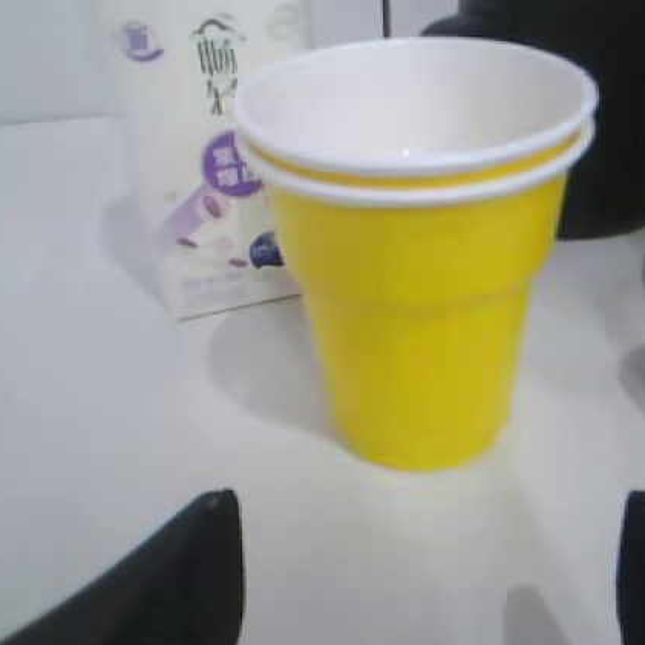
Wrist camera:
- Please tell me how far I should go up or down in the gripper's own frame to center on the yellow cup at [417, 275]. Measure in meters.
- 0.038 meters up
- Robot self-check: advance 0.07 meters in gripper direction; still short of the yellow cup at [417, 275]?
- no
